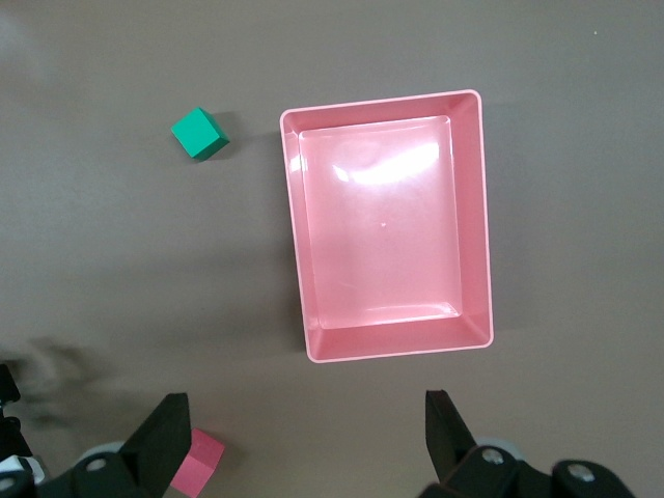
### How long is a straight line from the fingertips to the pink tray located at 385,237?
Something like 44.8 centimetres.

